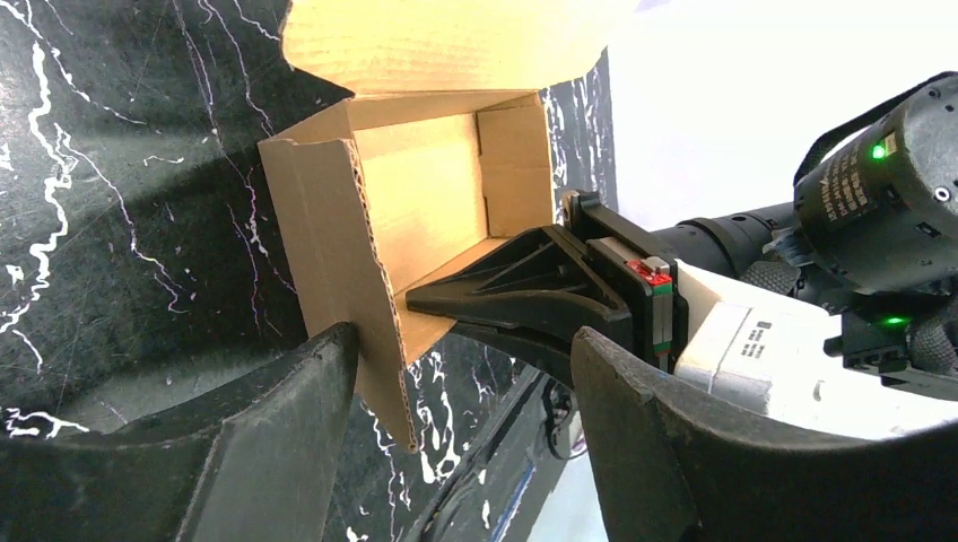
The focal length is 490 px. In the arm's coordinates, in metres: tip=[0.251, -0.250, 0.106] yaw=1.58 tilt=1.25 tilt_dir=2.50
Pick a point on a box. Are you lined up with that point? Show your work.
Box: pixel (410, 172)
Spot straight below the gripper: (259, 316)
Error right in the picture: about 0.098 m
Error up in the picture: about 0.072 m
Picture right, in the arm's axes = (cos(yaw), sin(yaw)) = (cos(1.58), sin(1.58)) = (-0.009, 1.000)
Picture up, in the arm's axes = (-sin(yaw), cos(yaw)) = (-1.000, -0.009)
Move = error right * picture right + error up * picture up = 0.098 * (-0.009, 1.000) + 0.072 * (-1.000, -0.009) = (-0.073, 0.097) m
New position = tip + move = (0.251, -0.250) + (-0.073, 0.097) = (0.178, -0.153) m
Distance to move = sqrt((-0.073)^2 + 0.097^2) = 0.121 m
Lined up (within 0.02 m)? 0.121 >= 0.02, so no
